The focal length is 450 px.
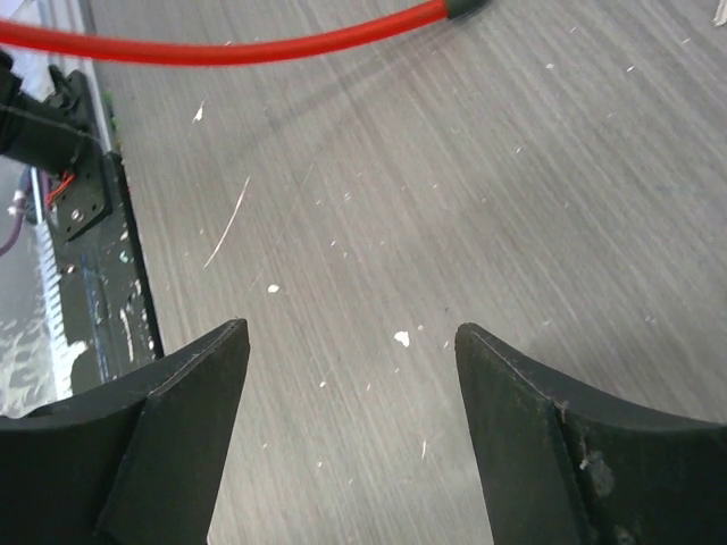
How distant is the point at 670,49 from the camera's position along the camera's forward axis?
0.774 feet

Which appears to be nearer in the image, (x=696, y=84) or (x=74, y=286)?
(x=696, y=84)

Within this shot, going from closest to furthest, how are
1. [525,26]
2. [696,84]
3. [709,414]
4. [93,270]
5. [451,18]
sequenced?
[709,414], [696,84], [525,26], [451,18], [93,270]

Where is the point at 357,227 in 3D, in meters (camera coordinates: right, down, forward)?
(0.000, -0.034, 0.303)

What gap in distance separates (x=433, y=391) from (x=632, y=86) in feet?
0.661

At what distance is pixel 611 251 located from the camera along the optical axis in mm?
231

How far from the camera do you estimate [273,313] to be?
0.321m

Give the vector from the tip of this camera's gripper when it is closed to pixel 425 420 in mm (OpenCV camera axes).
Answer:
(41, 65, 108)

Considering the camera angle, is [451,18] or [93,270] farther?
[93,270]

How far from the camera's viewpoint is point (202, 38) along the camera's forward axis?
0.418 meters

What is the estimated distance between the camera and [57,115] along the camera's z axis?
43.3 cm

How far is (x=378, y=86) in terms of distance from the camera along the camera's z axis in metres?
0.316

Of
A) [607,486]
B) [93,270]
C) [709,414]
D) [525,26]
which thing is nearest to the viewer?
[607,486]

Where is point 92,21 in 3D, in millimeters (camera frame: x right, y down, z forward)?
(-313, -303, 522)

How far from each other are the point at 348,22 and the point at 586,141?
8.05 inches

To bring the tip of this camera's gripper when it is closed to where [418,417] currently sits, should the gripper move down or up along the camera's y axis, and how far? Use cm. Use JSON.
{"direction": "down", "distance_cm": 6.4}

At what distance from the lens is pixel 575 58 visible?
0.258 m

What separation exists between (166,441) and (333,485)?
215mm

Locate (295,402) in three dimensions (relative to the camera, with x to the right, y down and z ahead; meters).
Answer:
(-0.041, 0.084, 0.299)

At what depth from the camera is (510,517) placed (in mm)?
97

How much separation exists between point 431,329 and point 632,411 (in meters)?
0.191

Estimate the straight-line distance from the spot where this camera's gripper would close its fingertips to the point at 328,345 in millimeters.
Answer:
150

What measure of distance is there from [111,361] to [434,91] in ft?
1.129

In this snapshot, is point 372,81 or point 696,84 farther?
point 372,81

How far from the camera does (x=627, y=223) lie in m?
0.230

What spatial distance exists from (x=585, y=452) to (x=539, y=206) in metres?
0.209

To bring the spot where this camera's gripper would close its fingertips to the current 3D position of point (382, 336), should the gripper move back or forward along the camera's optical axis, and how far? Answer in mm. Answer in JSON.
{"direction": "forward", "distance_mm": 130}
